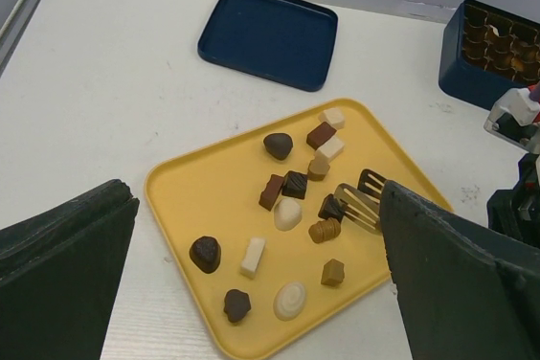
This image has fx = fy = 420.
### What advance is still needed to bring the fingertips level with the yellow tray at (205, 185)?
168 millimeters.

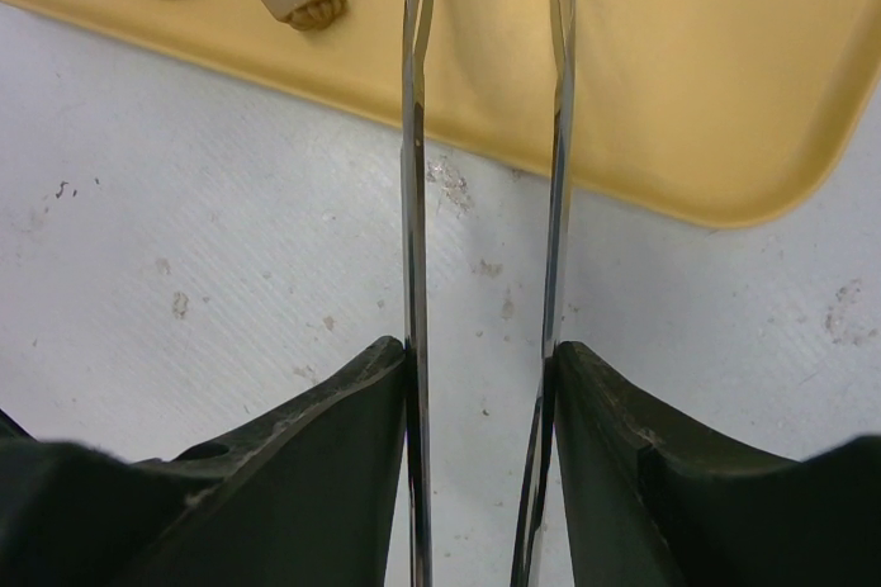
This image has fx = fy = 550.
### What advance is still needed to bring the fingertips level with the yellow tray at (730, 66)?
82 millimeters.

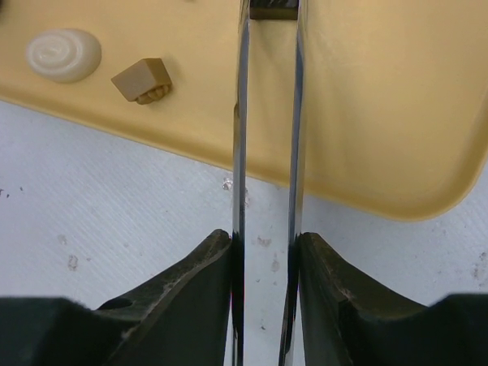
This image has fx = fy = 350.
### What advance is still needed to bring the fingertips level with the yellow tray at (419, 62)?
79 millimeters.

